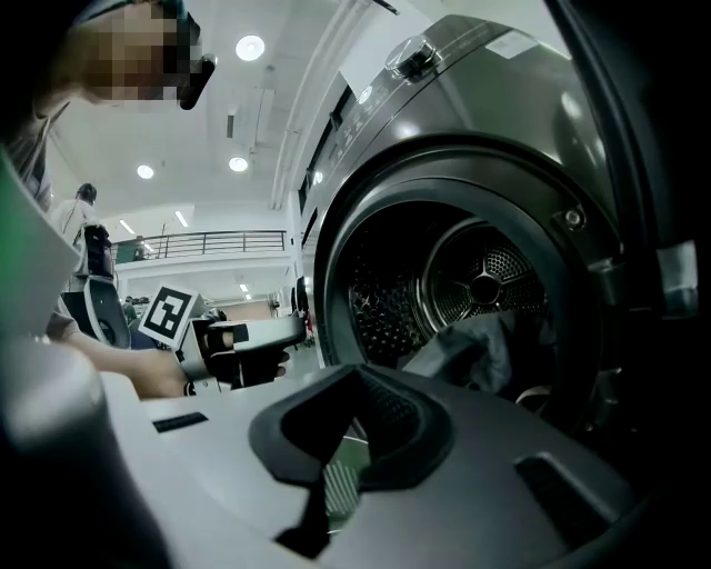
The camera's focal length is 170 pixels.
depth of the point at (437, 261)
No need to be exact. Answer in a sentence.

Along the camera's viewing axis, the point at (437, 261) is 62 cm out.

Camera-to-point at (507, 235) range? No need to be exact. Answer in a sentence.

The point at (507, 235) lies at roughly 9 cm from the camera.

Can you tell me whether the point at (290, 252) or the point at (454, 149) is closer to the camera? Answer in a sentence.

The nearer to the camera, of the point at (290, 252) and the point at (454, 149), is the point at (454, 149).

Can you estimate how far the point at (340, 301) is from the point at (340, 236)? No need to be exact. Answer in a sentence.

The point at (340, 236) and the point at (340, 301) are 16 cm apart.

